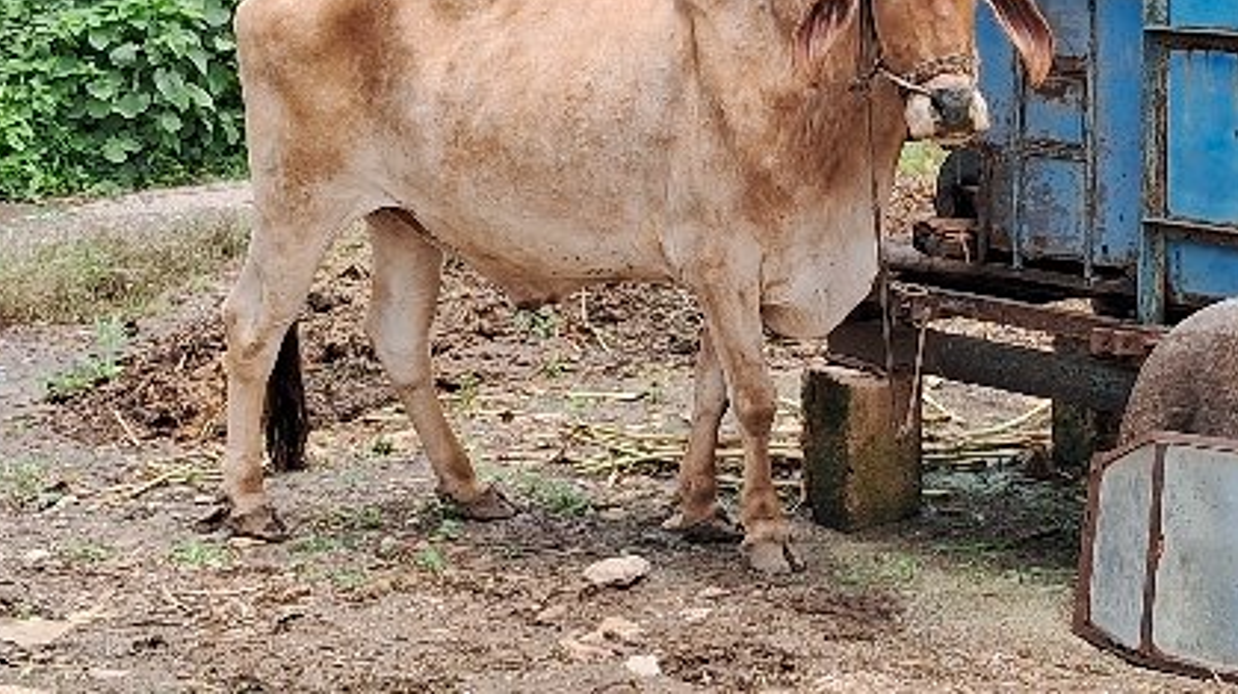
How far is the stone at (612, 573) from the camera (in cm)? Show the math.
Edges: (582, 578), (652, 566)
True size ≈ 20.1 cm
Apparent size = √((652 − 582)² + (578 − 566)²) = 71 px
Focal length ≈ 2760 px
Distance = focal length × true size / apparent size = 2760 × 20.1 / 71 = 781.4 cm
